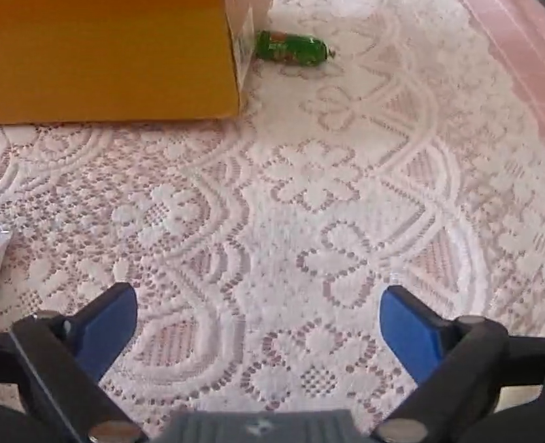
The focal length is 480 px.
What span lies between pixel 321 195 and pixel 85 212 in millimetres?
140

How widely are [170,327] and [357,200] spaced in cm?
13.1

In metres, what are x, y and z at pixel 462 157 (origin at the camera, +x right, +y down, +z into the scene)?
(0.129, -0.042, 0.313)

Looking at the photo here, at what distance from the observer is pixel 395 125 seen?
1.096 feet

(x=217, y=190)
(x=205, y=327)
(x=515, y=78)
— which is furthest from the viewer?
(x=515, y=78)

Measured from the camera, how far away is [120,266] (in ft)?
0.82

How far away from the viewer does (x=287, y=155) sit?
1.025ft

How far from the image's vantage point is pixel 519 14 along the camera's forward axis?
0.47 metres

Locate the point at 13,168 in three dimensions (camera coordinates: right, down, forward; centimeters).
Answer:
(-17.7, -3.3, 30.0)

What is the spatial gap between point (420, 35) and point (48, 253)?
371 mm

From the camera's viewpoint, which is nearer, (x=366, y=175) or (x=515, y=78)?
(x=366, y=175)

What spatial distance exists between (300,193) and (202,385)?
0.13m

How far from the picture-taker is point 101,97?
0.30 meters

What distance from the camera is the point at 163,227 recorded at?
0.879 ft

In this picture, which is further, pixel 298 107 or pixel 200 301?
pixel 298 107

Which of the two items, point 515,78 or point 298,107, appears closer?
point 298,107

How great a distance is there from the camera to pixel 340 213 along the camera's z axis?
0.920 ft

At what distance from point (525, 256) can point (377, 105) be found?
0.16 m

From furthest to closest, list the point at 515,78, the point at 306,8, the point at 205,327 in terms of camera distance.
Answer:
the point at 306,8
the point at 515,78
the point at 205,327

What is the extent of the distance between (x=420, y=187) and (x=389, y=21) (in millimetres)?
228

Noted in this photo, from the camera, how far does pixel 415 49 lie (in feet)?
1.33

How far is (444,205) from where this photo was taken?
28.4 cm

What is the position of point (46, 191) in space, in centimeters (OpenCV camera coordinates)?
(-14.3, -1.7, 28.7)
